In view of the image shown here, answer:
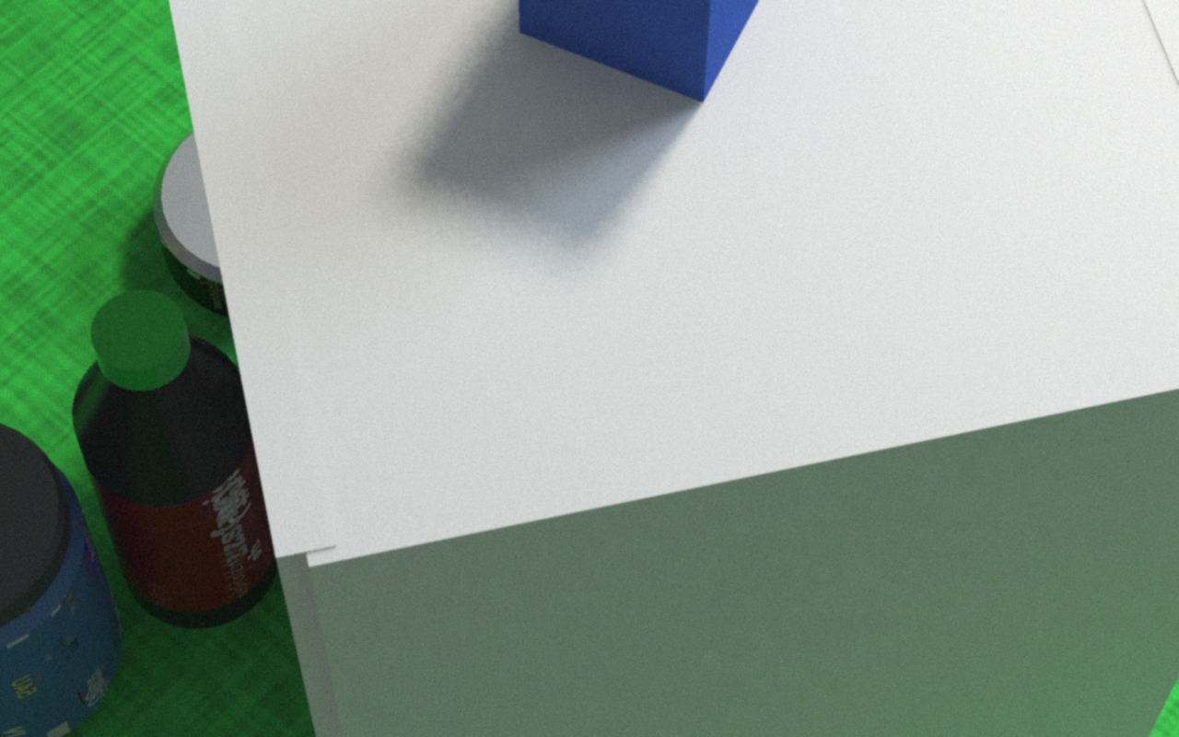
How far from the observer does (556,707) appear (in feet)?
2.23

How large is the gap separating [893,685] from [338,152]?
21.5cm

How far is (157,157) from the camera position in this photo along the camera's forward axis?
1.08 metres

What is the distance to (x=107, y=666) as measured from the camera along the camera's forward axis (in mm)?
952

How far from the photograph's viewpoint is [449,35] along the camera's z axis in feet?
2.13

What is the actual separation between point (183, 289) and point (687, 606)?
17.65 inches

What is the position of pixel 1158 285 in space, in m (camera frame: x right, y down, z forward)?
(0.131, -0.019, 0.616)

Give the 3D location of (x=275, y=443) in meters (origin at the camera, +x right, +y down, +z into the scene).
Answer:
(-0.070, 0.017, 0.593)

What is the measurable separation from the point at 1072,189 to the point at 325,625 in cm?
20.2

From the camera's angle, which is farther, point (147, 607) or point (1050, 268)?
point (147, 607)

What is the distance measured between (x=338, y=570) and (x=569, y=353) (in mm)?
73

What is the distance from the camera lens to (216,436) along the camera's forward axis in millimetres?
880

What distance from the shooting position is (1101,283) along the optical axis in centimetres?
61.6

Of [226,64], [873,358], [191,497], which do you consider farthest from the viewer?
[191,497]

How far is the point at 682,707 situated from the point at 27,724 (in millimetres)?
322

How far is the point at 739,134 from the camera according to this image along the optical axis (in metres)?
0.64

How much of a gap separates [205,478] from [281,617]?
0.364ft

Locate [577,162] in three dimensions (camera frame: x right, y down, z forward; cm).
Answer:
(-0.3, -4.9, 63.2)

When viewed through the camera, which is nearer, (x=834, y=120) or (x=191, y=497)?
(x=834, y=120)

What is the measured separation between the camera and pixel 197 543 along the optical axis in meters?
0.92

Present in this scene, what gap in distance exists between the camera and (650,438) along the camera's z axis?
595 millimetres

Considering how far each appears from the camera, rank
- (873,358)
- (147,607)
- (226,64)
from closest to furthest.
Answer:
1. (873,358)
2. (226,64)
3. (147,607)
